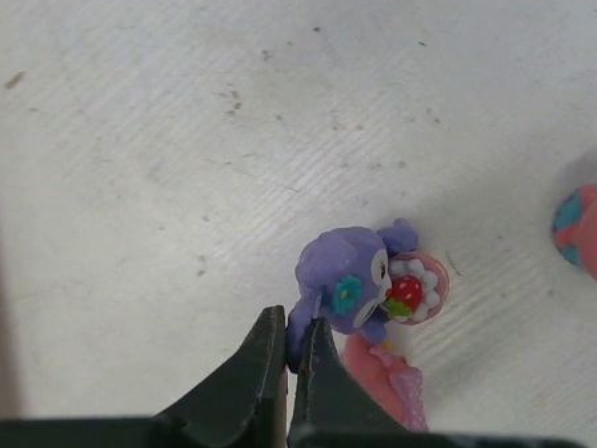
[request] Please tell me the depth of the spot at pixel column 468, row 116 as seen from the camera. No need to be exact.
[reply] Around 23 centimetres
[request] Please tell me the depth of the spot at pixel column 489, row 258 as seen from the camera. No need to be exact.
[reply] Around 23 centimetres
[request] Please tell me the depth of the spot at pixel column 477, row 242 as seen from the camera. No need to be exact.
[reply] Around 24 centimetres
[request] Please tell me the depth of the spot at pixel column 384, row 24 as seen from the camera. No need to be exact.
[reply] Around 24 centimetres
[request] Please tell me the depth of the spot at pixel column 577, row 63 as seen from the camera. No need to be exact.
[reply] Around 23 centimetres
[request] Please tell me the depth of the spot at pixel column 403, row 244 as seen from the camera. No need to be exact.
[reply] Around 19 centimetres
